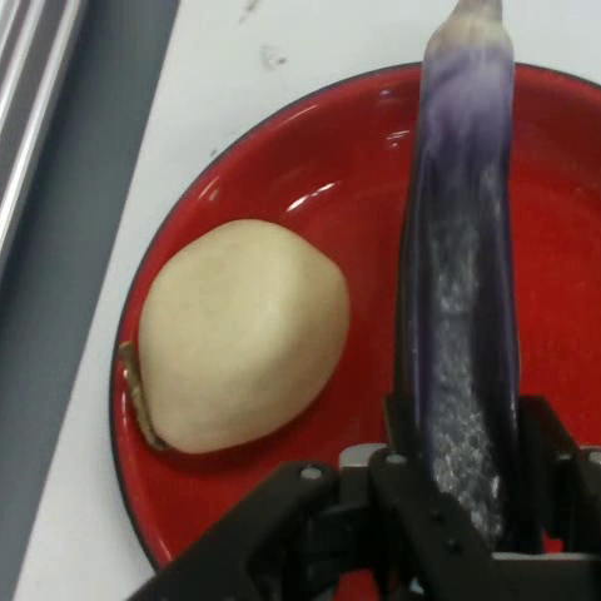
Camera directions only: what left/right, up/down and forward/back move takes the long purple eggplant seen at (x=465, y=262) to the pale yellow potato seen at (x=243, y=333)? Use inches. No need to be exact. left 2, down 1 and forward 3
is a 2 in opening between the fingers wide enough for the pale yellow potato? no
